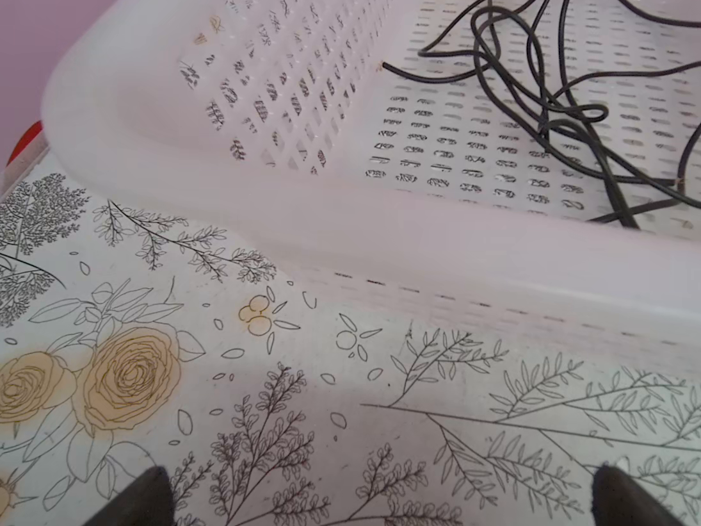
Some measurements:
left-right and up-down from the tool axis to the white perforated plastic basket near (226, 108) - left: 50 mm, up: 62 mm
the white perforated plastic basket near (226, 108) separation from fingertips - 114 mm
